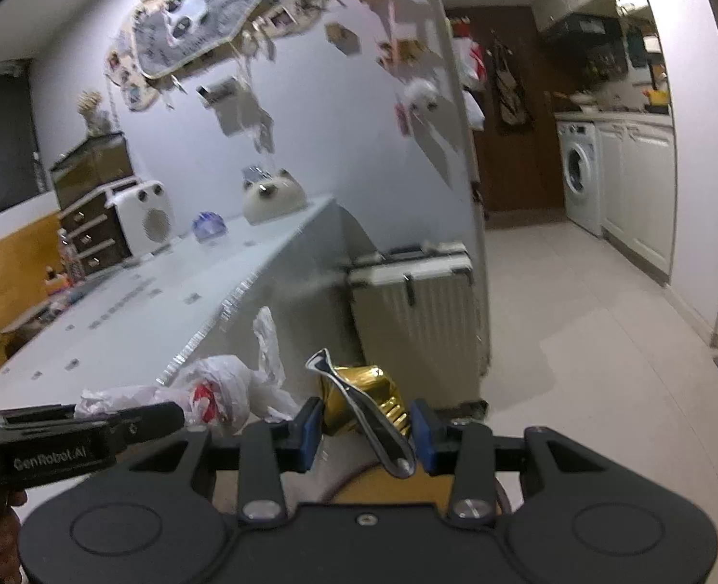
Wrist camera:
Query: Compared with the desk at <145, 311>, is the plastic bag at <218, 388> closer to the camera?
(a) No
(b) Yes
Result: b
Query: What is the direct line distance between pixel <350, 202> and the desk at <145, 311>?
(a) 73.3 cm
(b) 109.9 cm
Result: a
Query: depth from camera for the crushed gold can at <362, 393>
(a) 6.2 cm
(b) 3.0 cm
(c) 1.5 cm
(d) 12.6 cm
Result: d
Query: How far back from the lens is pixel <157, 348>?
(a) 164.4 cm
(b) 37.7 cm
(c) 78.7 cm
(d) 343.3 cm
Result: b
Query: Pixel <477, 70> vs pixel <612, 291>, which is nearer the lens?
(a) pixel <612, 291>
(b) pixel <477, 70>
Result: a
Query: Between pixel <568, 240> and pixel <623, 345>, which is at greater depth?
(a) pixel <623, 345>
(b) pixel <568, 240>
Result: b
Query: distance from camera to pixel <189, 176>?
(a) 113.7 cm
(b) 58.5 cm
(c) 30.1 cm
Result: a
